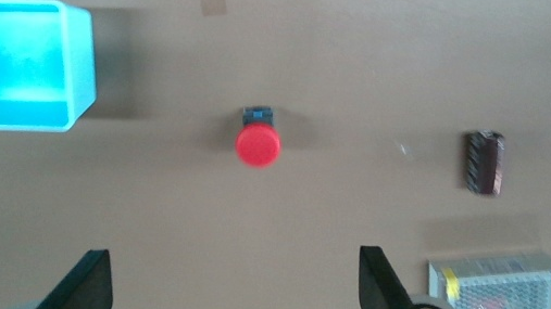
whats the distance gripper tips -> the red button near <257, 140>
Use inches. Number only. 7.7
